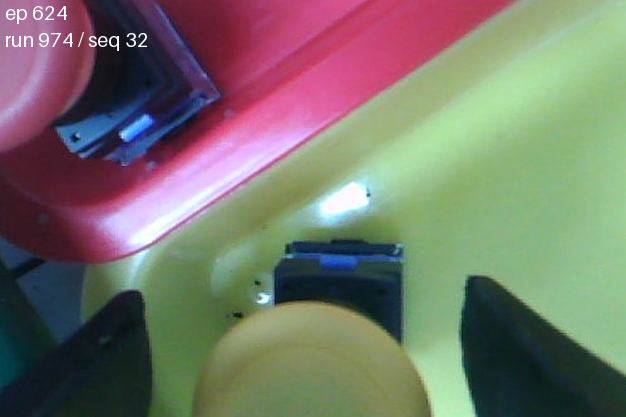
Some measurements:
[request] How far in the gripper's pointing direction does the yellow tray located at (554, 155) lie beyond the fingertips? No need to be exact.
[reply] around 6 centimetres
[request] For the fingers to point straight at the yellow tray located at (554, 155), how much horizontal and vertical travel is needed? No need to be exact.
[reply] right 6 centimetres; up 2 centimetres
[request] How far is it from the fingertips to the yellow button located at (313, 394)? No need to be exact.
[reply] around 2 centimetres
